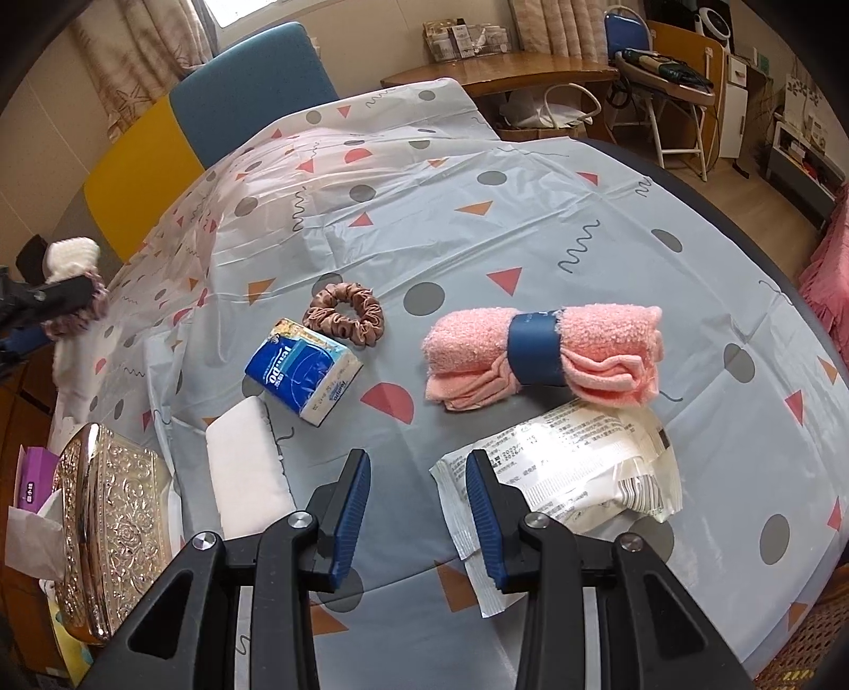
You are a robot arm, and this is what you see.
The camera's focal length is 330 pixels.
1. Assuming identical actual sizes, which would cover fewer pixels: the white plastic packet located at (x=582, y=463) or the blue tissue pack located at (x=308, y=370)?
1: the blue tissue pack 2: the white plastic packet
1
2. Counting items across the picture from one side, which side, left or right, should you count from for the blue tissue pack to be counted before the white plastic packet located at (x=582, y=463)?
1: left 2: right
1
3. Does nudging the white plastic packet located at (x=582, y=463) toward the left edge of the picture mean closing in on the blue tissue pack sideways?
1: no 2: yes
2
4. With two side-by-side cameras at this spot, which would have the bigger pixel offset between views: the white plastic packet located at (x=582, y=463) or the blue tissue pack?
1: the blue tissue pack 2: the white plastic packet
2
5. Which border of the image, left or right, is farther from the white cloth located at (x=245, y=468)?
1: right 2: left
1
6. Someone directly behind the camera, looking where it looks, wants to face the white cloth located at (x=245, y=468). Should they turn right or left?
1: left 2: right
1
